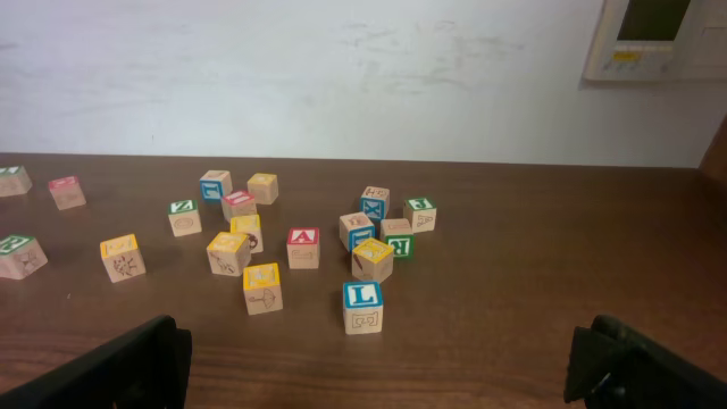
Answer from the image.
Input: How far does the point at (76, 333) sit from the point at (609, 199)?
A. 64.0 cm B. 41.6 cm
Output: A. 64.0 cm
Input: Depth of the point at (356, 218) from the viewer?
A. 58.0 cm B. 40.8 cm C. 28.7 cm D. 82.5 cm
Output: B. 40.8 cm
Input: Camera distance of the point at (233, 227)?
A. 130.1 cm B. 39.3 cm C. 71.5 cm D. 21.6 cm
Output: B. 39.3 cm
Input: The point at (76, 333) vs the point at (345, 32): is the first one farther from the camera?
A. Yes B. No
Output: B. No
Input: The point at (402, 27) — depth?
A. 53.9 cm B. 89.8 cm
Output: A. 53.9 cm
